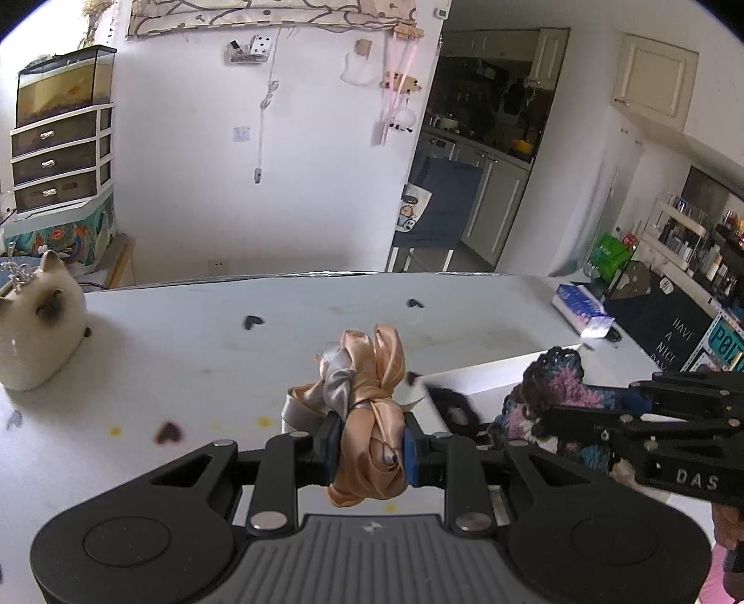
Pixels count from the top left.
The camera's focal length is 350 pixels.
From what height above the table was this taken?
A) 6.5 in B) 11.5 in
B)

